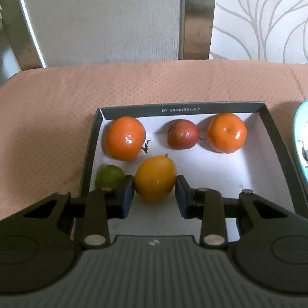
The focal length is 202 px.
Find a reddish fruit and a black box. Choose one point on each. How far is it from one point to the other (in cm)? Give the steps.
Reddish fruit: pixel (183, 135), depth ≈ 18.6 cm
Black box: pixel (274, 136), depth ≈ 17.3 cm
Gap in the image plane ≈ 9.1 cm
Depth gap = 18.6 - 17.3 = 1.3 cm
Distance = √(gap in the image plane² + depth gap²) = √(9.1² + 1.3²) = 9.2 cm
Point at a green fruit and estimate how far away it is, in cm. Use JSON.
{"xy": [109, 176], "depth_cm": 16.5}
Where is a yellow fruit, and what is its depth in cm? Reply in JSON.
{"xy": [155, 177], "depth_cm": 13.6}
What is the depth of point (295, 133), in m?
0.174
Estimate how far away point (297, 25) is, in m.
0.352
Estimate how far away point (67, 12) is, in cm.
28.4
